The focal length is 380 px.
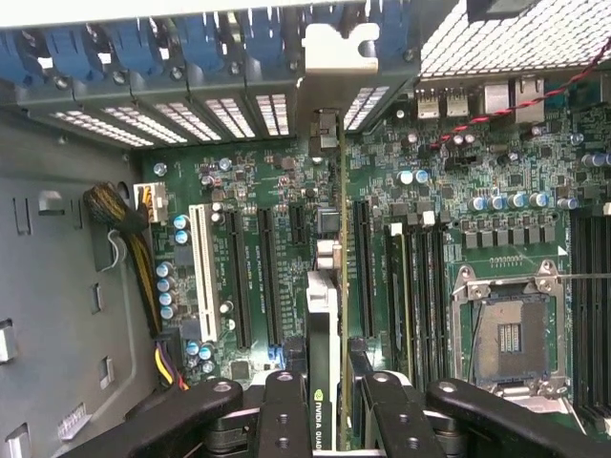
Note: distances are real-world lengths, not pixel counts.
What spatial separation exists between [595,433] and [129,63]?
343 millimetres

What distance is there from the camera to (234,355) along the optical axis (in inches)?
9.77

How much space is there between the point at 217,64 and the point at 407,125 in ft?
0.49

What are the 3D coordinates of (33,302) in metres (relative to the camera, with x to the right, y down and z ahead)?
(-0.104, 0.027, 0.143)

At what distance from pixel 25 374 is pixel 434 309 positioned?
0.717 ft

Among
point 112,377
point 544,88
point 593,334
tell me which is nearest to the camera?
point 112,377

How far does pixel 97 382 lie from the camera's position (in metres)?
0.18

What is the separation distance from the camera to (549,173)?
244mm

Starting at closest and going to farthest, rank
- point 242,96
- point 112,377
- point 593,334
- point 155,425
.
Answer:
point 155,425 < point 242,96 < point 112,377 < point 593,334

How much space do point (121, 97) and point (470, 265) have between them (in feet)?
0.72

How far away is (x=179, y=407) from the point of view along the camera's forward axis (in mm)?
90

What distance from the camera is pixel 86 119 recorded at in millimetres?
155

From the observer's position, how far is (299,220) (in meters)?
0.23

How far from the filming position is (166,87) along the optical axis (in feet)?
0.43

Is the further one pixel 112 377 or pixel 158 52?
pixel 112 377

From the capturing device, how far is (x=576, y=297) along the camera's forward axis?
0.817 feet

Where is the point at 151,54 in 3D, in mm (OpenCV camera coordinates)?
(-49, -57, 119)

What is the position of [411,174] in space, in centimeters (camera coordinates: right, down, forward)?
(6.9, -3.8, 24.0)

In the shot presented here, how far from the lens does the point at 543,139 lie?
243mm

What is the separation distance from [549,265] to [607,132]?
0.312 feet

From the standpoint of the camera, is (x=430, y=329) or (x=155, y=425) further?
(x=430, y=329)

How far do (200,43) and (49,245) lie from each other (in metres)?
0.10

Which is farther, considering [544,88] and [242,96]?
[544,88]
